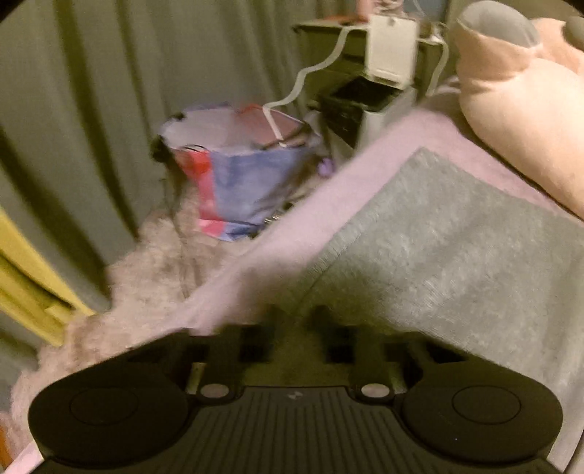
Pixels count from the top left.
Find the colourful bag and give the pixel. <237, 171>
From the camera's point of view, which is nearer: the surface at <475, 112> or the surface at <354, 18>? The surface at <475, 112>.
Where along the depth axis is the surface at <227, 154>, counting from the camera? 22.3 inches.
